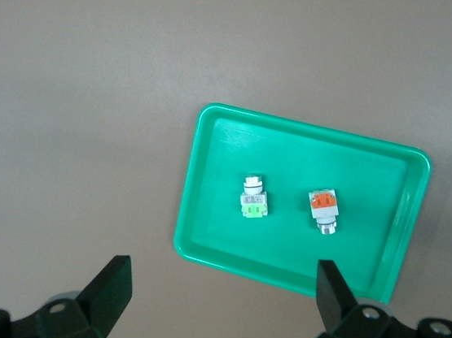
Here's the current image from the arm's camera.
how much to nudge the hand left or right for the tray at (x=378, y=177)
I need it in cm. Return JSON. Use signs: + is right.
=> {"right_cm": 20.7}
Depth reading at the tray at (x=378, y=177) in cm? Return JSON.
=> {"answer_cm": 46.3}
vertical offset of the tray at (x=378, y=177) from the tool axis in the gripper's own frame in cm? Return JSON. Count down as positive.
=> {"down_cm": -0.8}
